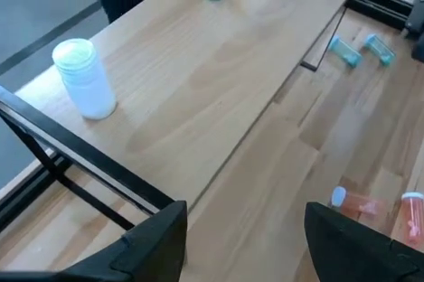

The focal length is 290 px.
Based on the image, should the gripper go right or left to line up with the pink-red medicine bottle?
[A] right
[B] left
A
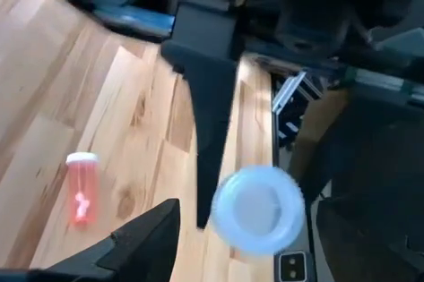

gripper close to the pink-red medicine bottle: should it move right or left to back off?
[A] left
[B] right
B
